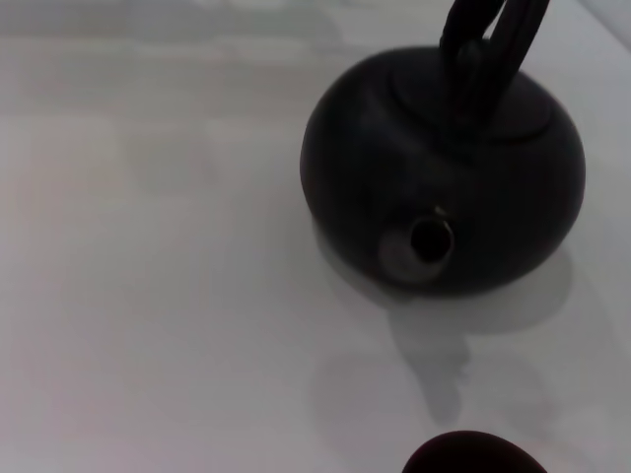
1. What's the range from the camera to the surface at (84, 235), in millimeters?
~275mm
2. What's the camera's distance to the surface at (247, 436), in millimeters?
~220mm
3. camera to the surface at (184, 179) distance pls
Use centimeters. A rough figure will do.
~31cm
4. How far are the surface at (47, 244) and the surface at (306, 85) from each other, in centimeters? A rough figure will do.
~20cm
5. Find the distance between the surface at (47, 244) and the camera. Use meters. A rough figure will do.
~0.27m
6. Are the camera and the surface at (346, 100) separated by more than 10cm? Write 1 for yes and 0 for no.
1
